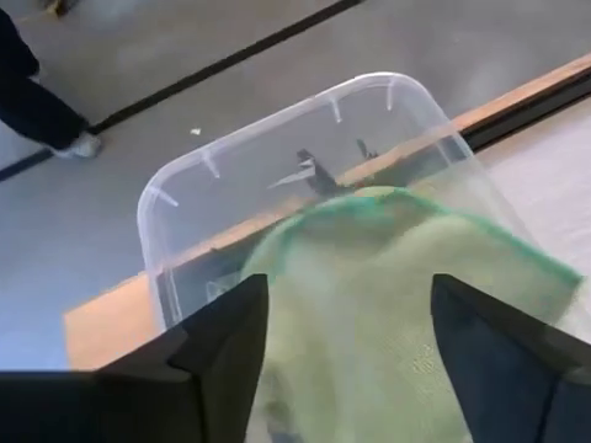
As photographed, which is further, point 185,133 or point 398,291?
point 185,133

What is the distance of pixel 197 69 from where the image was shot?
5.949 ft

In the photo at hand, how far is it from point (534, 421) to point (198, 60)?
198.6 cm

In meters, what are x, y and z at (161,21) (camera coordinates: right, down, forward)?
(-0.663, -0.997, 2.022)

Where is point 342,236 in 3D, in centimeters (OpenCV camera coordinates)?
(2.5, 0.8, 20.9)

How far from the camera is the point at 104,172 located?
169.7 centimetres

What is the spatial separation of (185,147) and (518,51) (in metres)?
1.323

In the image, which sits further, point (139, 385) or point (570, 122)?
point (570, 122)

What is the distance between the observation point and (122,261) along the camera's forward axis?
148.7 cm

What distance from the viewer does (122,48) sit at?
2.012m

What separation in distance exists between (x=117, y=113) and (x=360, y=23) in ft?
3.726

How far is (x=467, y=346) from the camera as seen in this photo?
83 mm

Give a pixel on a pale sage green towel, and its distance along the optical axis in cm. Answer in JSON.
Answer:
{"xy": [389, 295], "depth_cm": 18.8}

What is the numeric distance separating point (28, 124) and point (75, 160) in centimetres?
24.6

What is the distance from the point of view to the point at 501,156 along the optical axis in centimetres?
35.8

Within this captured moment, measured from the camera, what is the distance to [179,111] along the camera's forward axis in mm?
1733

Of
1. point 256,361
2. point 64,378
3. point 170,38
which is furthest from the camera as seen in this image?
point 170,38

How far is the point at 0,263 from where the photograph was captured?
163.8cm
